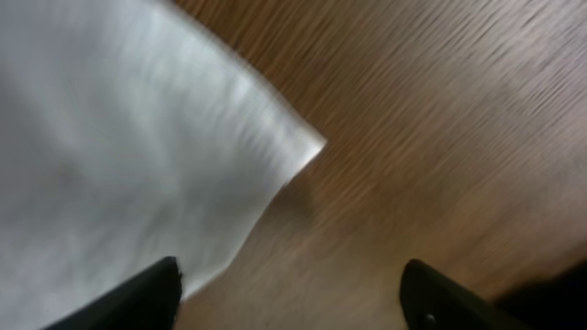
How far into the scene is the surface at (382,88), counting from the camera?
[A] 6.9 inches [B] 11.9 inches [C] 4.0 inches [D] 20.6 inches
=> C
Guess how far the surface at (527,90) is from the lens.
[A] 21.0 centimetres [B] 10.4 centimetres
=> B
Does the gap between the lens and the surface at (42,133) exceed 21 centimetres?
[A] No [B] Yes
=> A
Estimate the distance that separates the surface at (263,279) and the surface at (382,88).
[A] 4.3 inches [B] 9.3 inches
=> A
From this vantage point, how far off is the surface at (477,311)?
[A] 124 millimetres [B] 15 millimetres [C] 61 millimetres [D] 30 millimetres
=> C
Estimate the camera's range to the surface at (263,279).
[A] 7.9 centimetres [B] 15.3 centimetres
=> B
